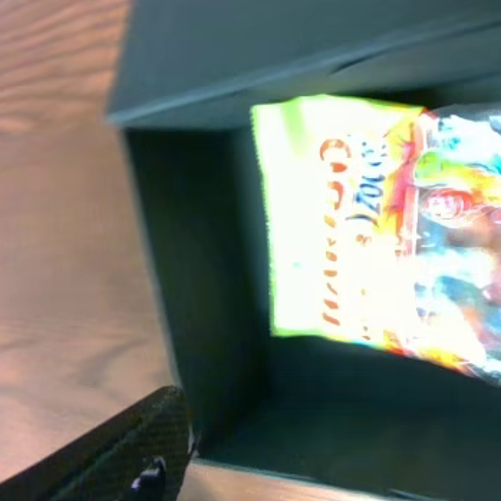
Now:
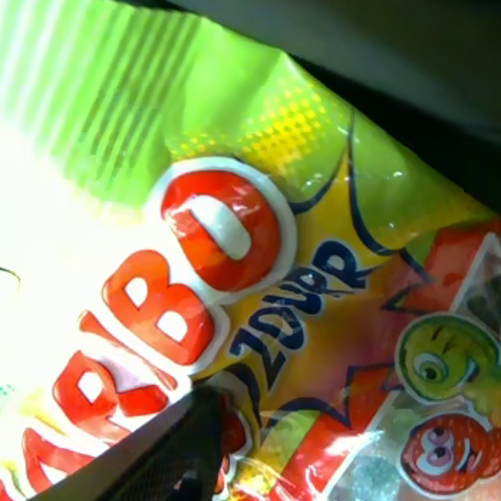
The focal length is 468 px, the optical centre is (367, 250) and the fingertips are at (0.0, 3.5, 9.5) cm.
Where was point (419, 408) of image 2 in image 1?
[428, 191]
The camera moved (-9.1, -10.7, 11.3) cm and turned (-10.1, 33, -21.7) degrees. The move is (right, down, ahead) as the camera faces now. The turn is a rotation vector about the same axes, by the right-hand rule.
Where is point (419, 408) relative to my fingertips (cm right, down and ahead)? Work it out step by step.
Same point in image 1: (428, 191)
Lens distortion: small
Without the rotation = (428, 191) rotated by (10.1, -33, 21.7) degrees = (185, 70)
Parallax in y = 70 - 408 = -338 px
Pixels from centre = 70 - 250 = -180 px
Depth = (focal length * move down - pixels from centre * move ahead) / parallax = (468 * (-10.7) - (-180) * 11.3) / (-338) = (-5007.6 - (-2034)) / (-338) = -2973.6 / (-338) = 8.8 cm
Right of the camera = (x - centre x) * depth / focal length = (419 - 367) * 8.8 / 468 = 1.0 cm
Down from the camera = (y - centre y) * depth / focal length = (408 - 250) * 8.8 / 468 = 3.0 cm
Offset = (right, down, depth) - fingertips = (1.0, 3.0, 8.8) - (0.0, 3.5, 9.5) = (1.0, -0.5, -0.7) cm
Would closing now pinch that exact spot? yes
